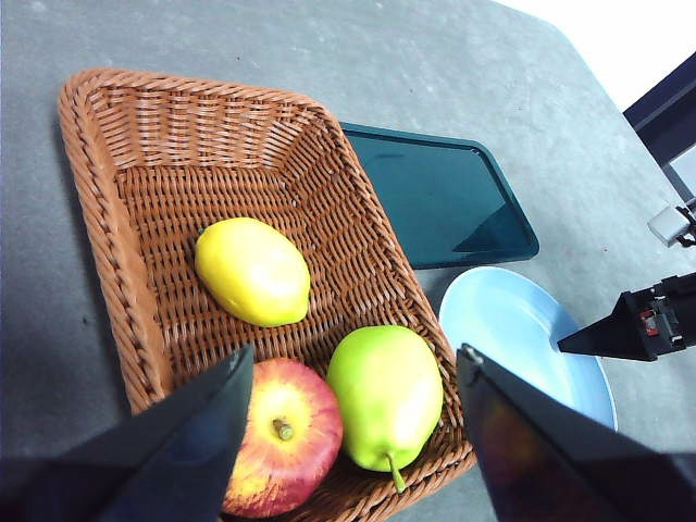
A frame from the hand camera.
Suppose a caption reads 'the green pear appears on the right side of the lemon'. Is the caption in error?
No.
Would a coin placed midway between the green pear and the lemon be on the right of the lemon in the photo?
Yes.
